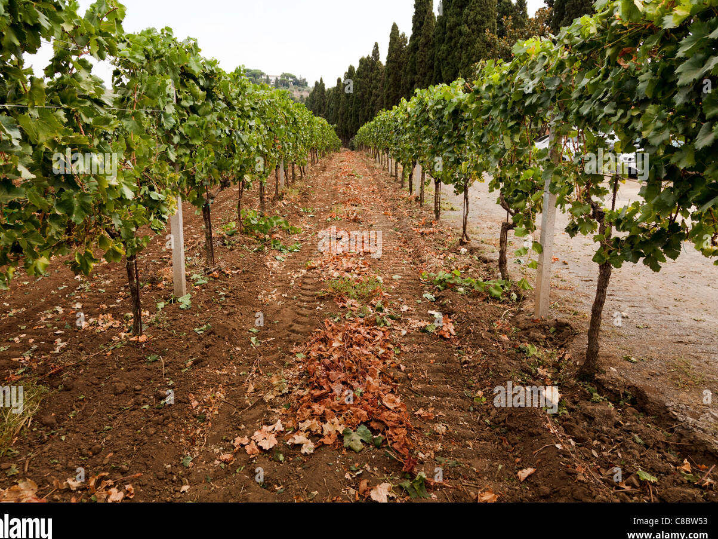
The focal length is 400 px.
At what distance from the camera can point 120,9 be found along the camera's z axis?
3091mm

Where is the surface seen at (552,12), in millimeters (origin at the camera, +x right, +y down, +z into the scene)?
(12271, -16291, 25750)

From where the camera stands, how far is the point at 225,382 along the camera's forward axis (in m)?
3.96

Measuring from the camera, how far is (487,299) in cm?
576

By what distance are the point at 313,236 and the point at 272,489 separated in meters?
7.16

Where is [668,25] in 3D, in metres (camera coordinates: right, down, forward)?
(1.70, -1.34, 2.24)

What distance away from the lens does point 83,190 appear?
8.38ft

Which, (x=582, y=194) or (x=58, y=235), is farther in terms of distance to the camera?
(x=582, y=194)

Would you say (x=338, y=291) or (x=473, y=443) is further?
(x=338, y=291)

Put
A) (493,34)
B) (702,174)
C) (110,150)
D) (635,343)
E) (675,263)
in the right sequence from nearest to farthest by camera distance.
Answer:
(702,174), (110,150), (635,343), (675,263), (493,34)

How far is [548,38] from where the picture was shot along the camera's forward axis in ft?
14.3

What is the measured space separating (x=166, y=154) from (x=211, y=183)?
1610 mm

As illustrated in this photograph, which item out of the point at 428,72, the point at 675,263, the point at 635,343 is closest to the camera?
the point at 635,343

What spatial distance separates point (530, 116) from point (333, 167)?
92.2 feet

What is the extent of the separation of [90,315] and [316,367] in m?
3.23

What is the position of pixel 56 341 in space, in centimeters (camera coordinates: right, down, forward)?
(-338, 81, 439)

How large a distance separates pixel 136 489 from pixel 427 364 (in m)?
2.84

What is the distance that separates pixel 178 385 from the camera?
3850mm

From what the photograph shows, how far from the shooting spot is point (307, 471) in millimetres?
2880

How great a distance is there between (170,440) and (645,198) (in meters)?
3.88

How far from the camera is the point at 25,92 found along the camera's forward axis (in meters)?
2.23

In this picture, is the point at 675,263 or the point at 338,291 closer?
the point at 338,291
